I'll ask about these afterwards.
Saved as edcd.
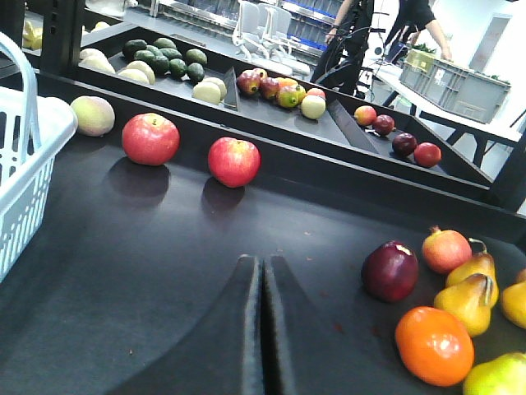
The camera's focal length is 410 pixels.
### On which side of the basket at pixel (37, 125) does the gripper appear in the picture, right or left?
right

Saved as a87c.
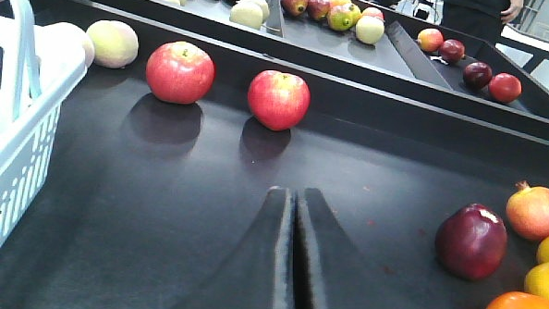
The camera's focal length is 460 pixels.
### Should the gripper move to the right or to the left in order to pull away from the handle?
right

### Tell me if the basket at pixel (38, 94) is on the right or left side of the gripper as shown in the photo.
left

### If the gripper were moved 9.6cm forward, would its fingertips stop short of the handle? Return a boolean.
true

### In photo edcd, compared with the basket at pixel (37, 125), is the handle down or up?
up

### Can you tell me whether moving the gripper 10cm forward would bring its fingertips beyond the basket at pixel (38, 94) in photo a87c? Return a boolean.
false

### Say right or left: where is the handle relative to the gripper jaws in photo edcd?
left

